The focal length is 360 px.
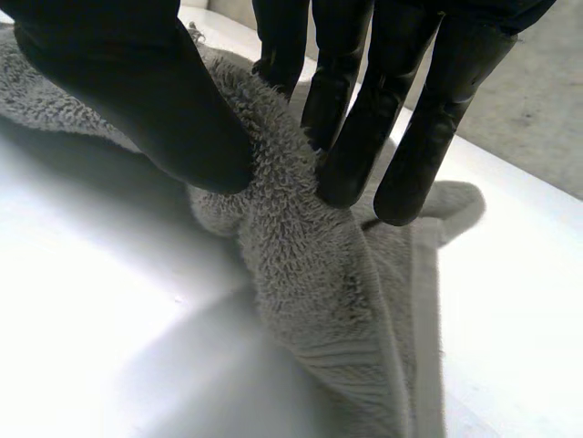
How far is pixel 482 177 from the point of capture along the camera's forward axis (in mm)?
483

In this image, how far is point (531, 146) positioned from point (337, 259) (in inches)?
23.80

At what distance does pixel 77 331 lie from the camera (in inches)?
5.99

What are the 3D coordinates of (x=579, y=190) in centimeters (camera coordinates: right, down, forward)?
(46.2, -4.1, 56.4)

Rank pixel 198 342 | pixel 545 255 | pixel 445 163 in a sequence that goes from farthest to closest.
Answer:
pixel 445 163 → pixel 545 255 → pixel 198 342

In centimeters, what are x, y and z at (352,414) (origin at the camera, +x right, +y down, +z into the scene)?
(2.6, 8.2, 14.7)

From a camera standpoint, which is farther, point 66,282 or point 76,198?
point 76,198

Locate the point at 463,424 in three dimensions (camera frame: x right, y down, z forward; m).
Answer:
(0.088, 0.104, 0.178)

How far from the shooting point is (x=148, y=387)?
144 mm

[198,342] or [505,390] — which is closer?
[198,342]

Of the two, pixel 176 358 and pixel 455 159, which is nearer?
pixel 176 358

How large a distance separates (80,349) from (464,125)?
2.197ft

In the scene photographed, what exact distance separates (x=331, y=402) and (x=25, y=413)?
0.12m

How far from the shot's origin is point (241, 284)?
7.75 inches

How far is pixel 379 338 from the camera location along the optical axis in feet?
0.45

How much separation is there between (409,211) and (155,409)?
0.398 ft

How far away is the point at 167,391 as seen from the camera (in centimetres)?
14.5

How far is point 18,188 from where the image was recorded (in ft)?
0.66

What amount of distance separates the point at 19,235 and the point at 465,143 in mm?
638

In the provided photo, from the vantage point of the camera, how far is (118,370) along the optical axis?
145mm

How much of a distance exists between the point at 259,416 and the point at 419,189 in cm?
11.1

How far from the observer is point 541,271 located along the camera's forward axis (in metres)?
0.32

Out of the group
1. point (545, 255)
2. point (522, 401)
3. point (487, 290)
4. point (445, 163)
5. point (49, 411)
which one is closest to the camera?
point (49, 411)
